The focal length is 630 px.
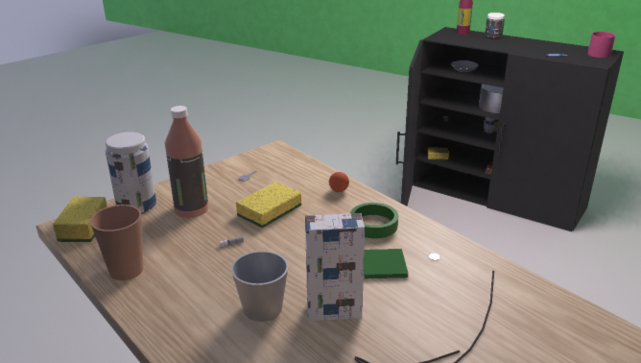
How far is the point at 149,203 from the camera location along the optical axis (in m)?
1.26

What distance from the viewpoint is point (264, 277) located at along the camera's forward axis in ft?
3.33

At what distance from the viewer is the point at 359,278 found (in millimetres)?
945

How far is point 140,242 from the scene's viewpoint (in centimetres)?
106.1

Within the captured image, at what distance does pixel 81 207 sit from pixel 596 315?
929 mm

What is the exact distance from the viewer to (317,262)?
0.93 m

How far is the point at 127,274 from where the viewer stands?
1.06m

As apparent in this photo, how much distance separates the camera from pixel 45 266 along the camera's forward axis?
2.63 meters

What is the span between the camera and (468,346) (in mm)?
929

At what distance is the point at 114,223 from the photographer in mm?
1086

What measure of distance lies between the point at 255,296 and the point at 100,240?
0.29 m

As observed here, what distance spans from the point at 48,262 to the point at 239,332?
200.3 centimetres

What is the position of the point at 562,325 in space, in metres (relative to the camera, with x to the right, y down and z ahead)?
(0.366, 0.217, 0.969)

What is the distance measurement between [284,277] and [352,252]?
0.371 ft

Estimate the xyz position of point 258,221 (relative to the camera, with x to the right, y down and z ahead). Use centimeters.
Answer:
(-11.9, 7.7, 121.2)

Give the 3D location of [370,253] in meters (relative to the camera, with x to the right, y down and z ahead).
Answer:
(0.089, 0.127, 1.123)
